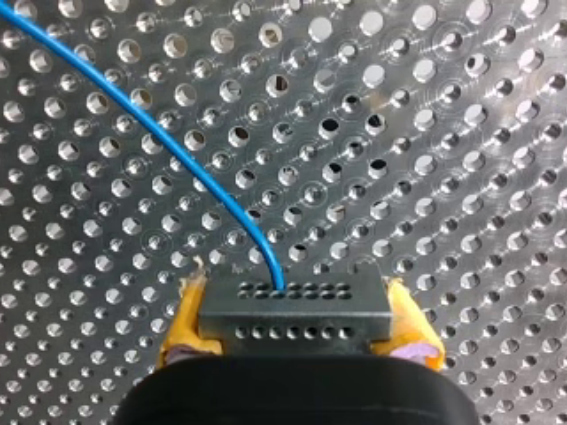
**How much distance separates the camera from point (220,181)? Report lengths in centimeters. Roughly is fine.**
I'd say 25 centimeters.

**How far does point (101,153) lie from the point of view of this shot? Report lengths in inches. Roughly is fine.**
About 10 inches from the camera.

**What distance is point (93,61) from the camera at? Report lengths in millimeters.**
The camera is 230 millimeters from point (93,61).

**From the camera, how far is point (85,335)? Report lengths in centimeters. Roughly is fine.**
It's about 30 centimeters away.

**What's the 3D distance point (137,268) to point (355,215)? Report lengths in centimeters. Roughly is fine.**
Somewhere around 11 centimeters.

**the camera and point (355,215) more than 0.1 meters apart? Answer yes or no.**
Yes.

